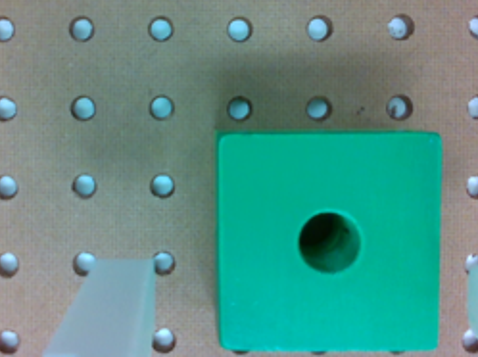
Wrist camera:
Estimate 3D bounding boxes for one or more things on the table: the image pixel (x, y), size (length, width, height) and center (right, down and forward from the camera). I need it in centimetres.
1. green block: [327, 240], [6.0, 5.9, 3.1], [2.2, 1.5, 18.0] cm

